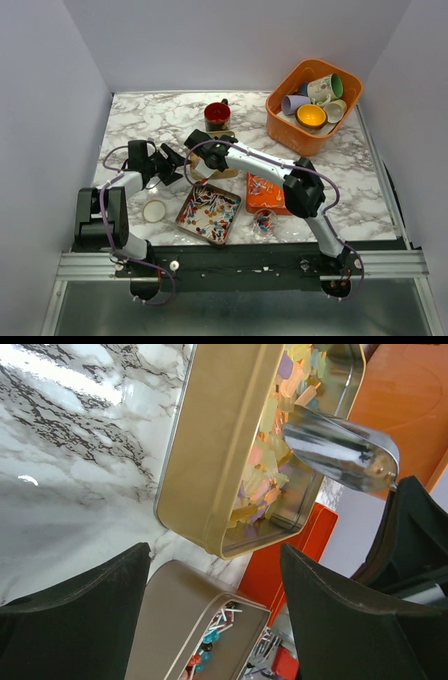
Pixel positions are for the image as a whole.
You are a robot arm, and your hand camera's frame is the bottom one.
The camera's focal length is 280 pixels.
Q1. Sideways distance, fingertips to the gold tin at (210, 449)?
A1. 0.2 centimeters left

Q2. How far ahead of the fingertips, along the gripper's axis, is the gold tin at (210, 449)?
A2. 4.8 centimeters

